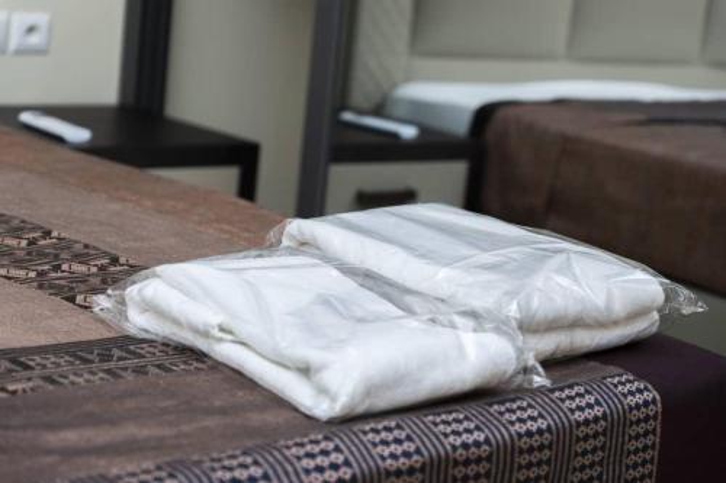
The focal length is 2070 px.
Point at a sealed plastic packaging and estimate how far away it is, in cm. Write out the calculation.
Position in the image: (321, 331)
Edges: (99, 296), (539, 370)
Size in pixels = sqrt((539 - 99)^2 + (370 - 296)^2) = 446 px
Real size ≈ 38.0 cm
Depth = focal length * real size / size in pixels = 2070 * 38.0 / 446 = 176.4 cm
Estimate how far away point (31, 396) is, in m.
1.686
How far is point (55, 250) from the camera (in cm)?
216.3
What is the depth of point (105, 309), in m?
1.932
